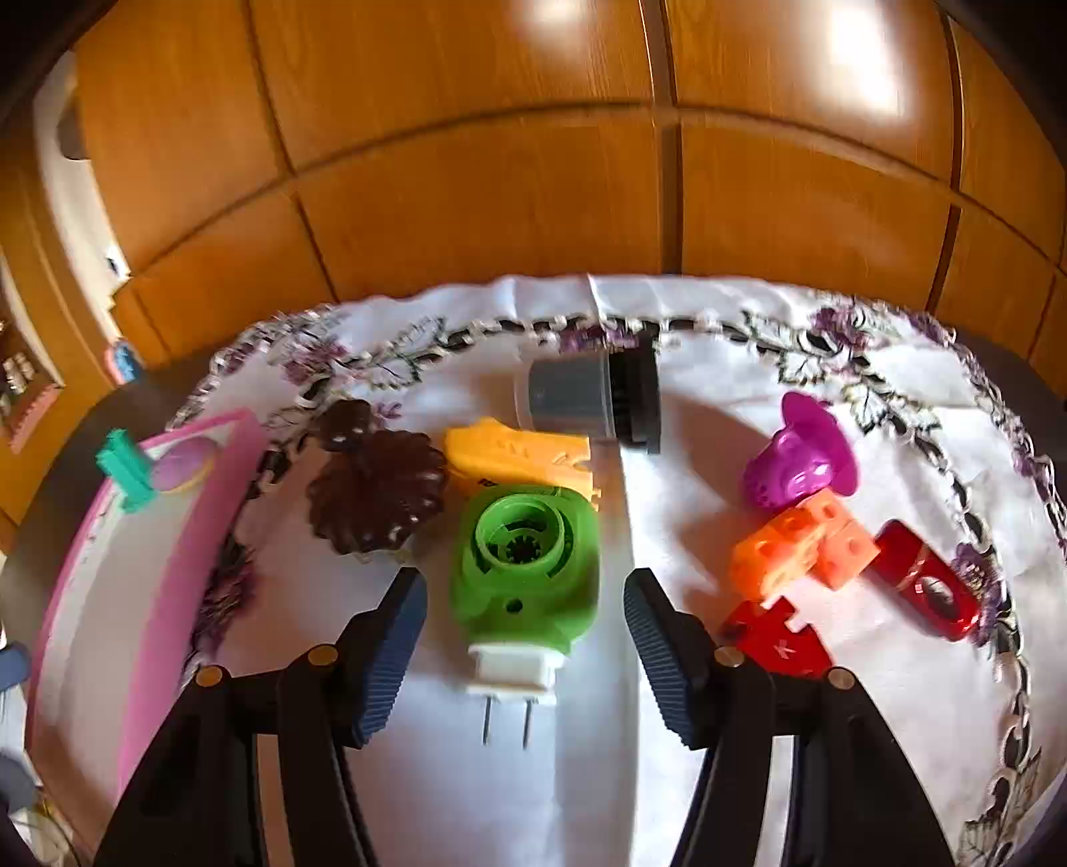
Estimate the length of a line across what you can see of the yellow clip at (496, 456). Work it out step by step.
Physical size ~ 5.7 cm
Opposite edges: (444, 453), (579, 462)
Apparent size = sqrt((579 - 444)**2 + (462 - 453)**2) = 135 px
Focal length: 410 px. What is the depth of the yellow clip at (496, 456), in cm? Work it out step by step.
Distance = focal length * physical size / apparent size = 410 * 5.7 / 135 = 17.3 cm
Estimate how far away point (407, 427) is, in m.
0.222
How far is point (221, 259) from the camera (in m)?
0.374
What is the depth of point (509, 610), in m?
0.122
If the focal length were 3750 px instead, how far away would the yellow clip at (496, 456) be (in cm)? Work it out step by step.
Distance = focal length * physical size / apparent size = 3750 * 5.7 / 135 = 158.3 cm
